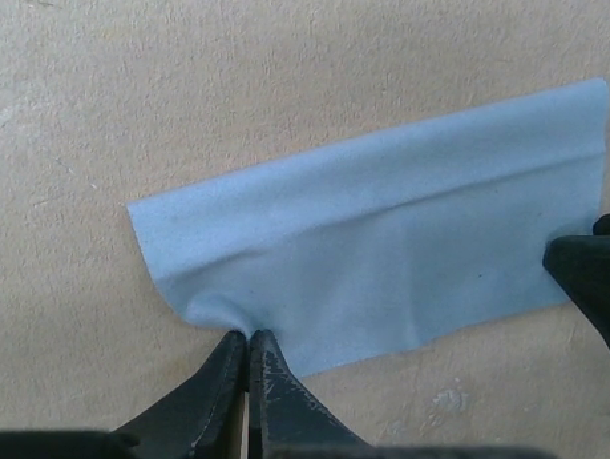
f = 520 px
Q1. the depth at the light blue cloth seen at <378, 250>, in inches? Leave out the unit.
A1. 6.0

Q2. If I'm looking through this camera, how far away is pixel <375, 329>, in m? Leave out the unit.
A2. 0.159

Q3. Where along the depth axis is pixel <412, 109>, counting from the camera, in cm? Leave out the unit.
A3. 14.7

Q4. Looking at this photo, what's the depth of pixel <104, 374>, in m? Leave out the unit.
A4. 0.143

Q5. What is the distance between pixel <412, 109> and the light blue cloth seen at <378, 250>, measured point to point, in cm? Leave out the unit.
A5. 4.1

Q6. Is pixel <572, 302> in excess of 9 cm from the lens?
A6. yes

